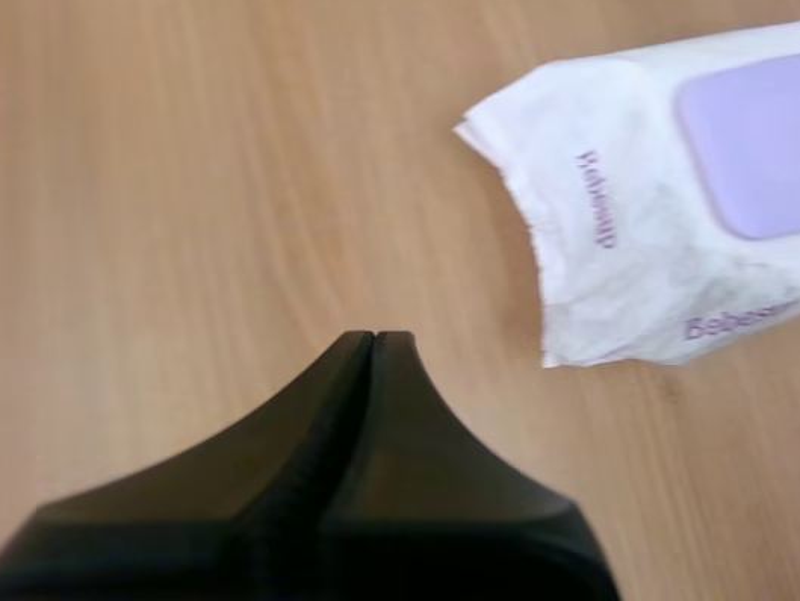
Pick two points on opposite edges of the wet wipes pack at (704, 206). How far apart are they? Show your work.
True size: about 12.1 cm
Edges: (675, 43), (729, 342)
Size in the image = sqrt((729 - 675)^2 + (342 - 43)^2) = 304 px
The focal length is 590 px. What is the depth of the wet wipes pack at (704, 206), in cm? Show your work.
Depth = focal length * true size / size in the image = 590 * 12.1 / 304 = 23.5 cm
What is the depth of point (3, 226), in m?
0.241
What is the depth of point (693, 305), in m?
0.219
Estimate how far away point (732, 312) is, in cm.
22.1
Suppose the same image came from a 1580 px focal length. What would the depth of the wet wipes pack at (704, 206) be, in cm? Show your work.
Depth = focal length * true size / size in the image = 1580 * 12.1 / 304 = 62.9 cm
